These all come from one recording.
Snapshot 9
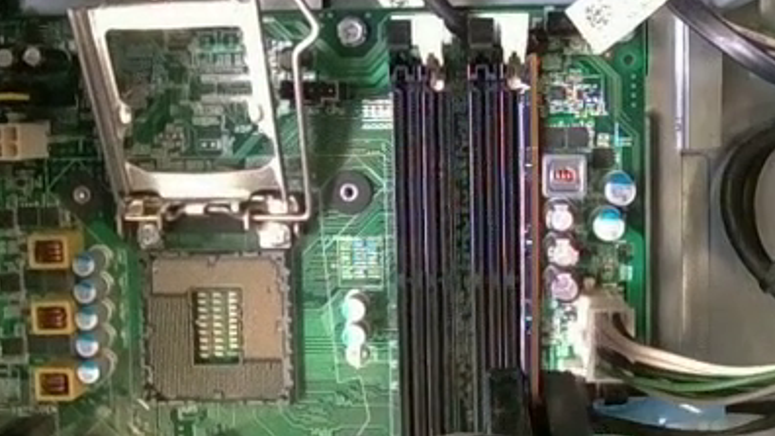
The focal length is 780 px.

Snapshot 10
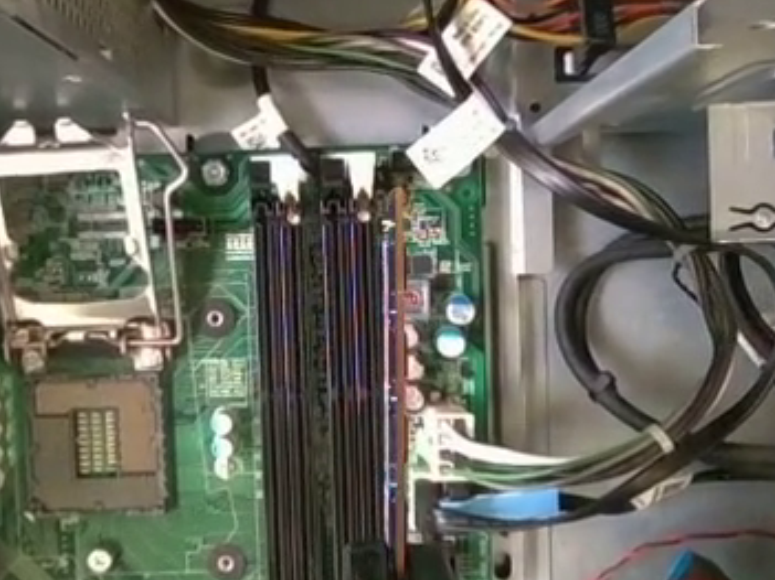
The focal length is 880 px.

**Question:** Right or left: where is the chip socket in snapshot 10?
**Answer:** Left.

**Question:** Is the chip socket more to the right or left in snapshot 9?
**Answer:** Left.

